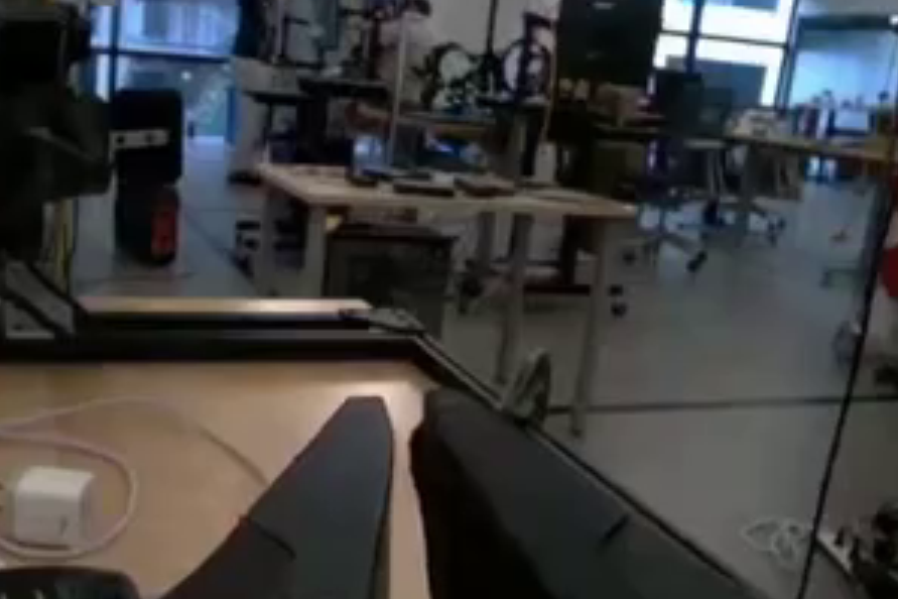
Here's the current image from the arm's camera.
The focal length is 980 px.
How much is the width of the small white charger block seen at (49, 488), in cm? Return JSON.
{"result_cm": 3.8}
What's the depth of the small white charger block seen at (49, 488) in this frame, in cm? Return JSON.
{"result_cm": 49.4}
